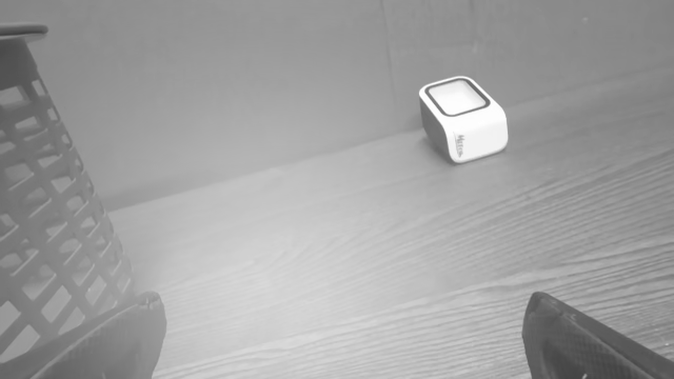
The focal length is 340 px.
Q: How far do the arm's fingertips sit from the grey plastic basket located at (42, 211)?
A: That's about 0.272 m.
